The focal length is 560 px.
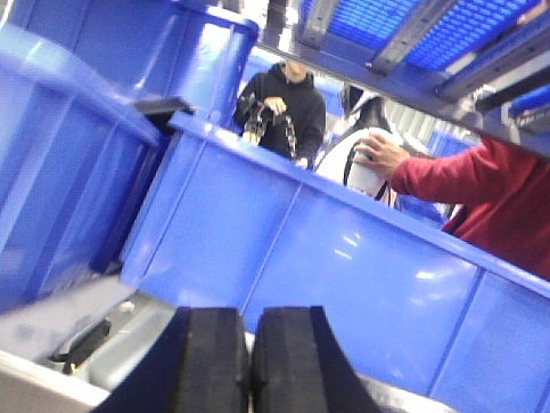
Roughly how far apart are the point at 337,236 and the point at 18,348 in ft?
1.050

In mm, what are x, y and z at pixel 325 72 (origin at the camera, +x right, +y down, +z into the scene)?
(87, -233, 976)

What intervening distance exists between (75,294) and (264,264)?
18.3 centimetres

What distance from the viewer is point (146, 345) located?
0.427m

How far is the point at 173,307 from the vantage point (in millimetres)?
528

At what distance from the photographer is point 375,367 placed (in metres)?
0.567

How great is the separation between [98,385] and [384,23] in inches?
29.09

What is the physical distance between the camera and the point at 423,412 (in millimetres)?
522

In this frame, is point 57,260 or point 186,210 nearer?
point 57,260

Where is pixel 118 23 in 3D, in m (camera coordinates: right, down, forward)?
(-0.222, -0.260, 0.780)

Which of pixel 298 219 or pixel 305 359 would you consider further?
pixel 298 219

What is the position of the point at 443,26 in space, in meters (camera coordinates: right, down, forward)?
(0.251, -0.268, 0.849)

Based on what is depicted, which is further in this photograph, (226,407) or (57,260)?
(57,260)

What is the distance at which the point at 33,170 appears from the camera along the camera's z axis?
0.989 feet

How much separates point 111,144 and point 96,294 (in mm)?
124

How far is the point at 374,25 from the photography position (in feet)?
2.946

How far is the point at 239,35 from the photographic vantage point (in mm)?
788

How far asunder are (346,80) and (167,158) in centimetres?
52.5

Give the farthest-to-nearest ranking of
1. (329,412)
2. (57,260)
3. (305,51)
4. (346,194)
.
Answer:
(305,51) → (346,194) → (57,260) → (329,412)

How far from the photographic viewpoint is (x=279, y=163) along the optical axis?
1.728 ft

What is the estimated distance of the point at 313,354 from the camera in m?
0.094

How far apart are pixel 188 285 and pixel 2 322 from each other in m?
0.237

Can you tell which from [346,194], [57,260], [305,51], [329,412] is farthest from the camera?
[305,51]
